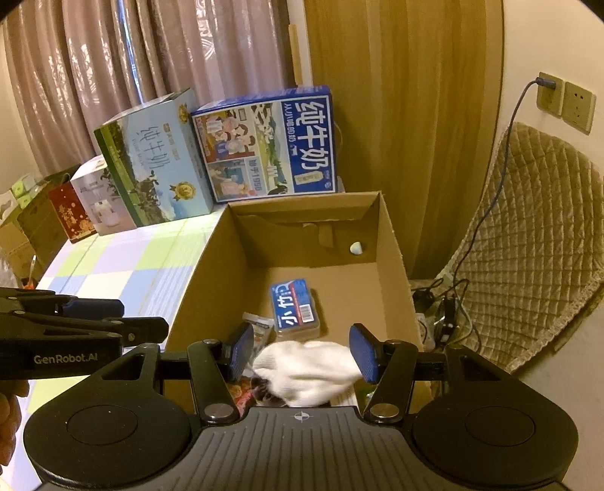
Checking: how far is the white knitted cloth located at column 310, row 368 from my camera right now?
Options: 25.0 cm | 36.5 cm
25.0 cm

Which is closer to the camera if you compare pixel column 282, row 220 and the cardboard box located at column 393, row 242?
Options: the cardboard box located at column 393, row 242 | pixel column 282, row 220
the cardboard box located at column 393, row 242

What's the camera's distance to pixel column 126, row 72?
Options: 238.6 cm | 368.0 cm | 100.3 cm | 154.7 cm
100.3 cm

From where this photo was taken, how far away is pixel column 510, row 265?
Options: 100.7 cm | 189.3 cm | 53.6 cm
53.6 cm

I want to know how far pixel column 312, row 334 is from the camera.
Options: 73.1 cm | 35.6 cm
35.6 cm

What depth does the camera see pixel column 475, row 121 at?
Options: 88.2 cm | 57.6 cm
57.6 cm

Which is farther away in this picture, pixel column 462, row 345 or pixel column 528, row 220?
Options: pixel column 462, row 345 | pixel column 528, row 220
pixel column 462, row 345

